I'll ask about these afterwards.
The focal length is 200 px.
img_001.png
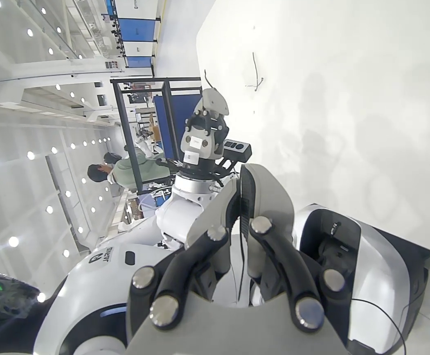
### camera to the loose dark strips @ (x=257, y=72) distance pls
It's 50.0 centimetres away.

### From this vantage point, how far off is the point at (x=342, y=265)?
About 82.6 centimetres.

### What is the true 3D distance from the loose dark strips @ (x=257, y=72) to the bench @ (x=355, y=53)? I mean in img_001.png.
About 27.0 centimetres.

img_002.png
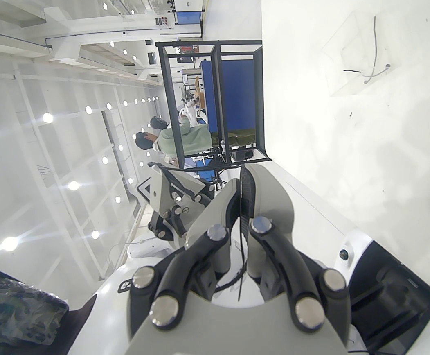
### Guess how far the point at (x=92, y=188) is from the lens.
Maybe 502.5 centimetres.

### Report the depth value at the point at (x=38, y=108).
I'd say 389.5 centimetres.

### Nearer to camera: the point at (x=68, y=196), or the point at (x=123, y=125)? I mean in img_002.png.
Should be the point at (x=68, y=196).

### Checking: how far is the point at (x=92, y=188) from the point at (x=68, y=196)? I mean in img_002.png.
Approximately 73.8 centimetres.

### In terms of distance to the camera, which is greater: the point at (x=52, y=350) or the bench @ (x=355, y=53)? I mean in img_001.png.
Looks like the point at (x=52, y=350).

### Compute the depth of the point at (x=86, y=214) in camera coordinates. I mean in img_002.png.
Around 472.5 centimetres.

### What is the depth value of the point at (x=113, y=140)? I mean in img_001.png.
Its depth is about 647.9 centimetres.

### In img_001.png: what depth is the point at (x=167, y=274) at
Close to 7.2 centimetres.

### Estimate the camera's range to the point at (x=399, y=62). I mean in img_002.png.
It's about 23.8 centimetres away.

